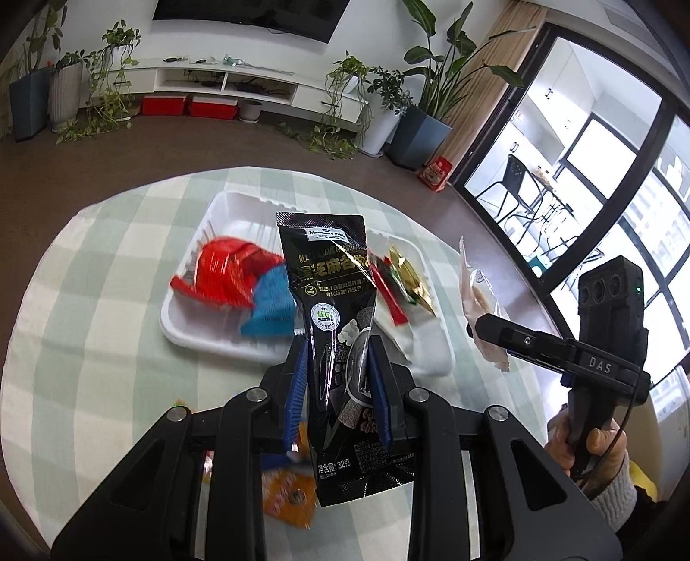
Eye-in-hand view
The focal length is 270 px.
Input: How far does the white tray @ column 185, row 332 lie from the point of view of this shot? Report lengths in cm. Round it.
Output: 18
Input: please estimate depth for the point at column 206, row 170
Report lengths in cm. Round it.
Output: 111
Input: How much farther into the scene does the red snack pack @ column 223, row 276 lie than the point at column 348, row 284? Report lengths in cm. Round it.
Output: 4
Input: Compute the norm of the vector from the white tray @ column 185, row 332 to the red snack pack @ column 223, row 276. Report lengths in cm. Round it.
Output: 5
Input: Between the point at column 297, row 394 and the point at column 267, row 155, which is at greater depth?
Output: point at column 267, row 155
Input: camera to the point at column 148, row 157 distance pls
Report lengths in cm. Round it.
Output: 101
